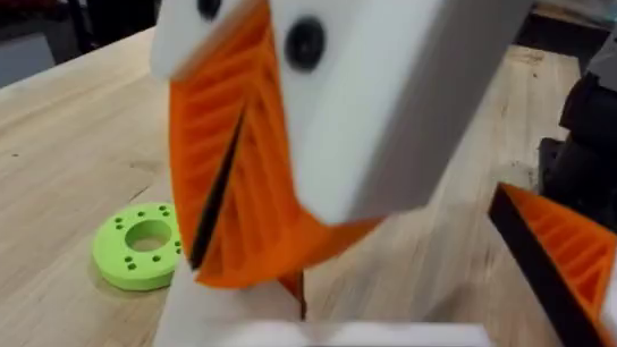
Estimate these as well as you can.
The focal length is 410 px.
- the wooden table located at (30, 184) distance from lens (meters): 0.42
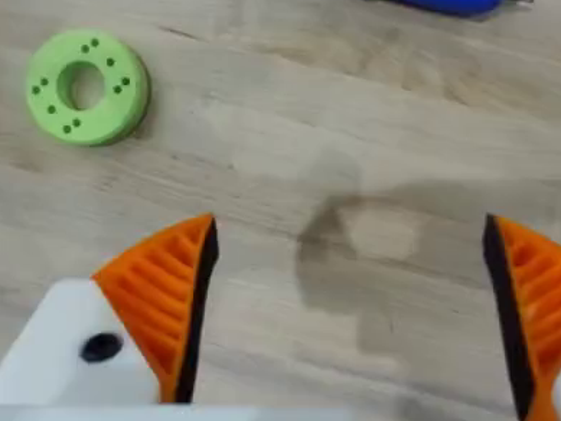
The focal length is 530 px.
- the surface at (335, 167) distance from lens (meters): 0.42
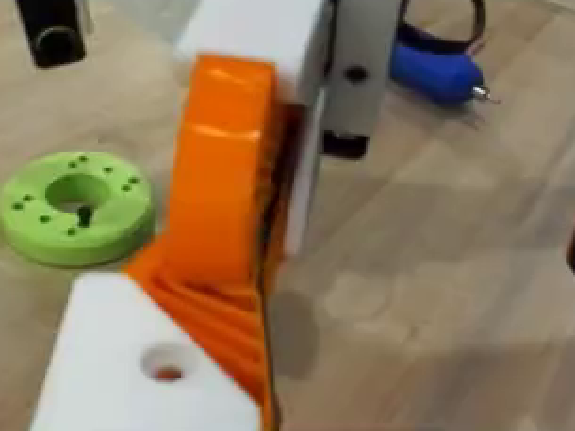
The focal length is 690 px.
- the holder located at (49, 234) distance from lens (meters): 0.37
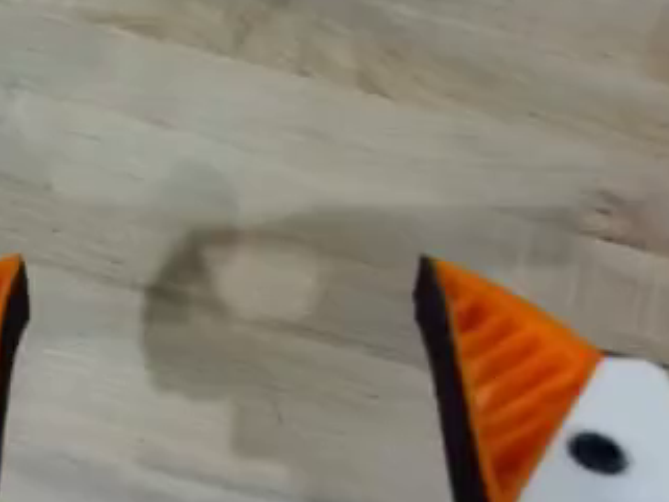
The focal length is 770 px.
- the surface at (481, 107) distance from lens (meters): 0.43
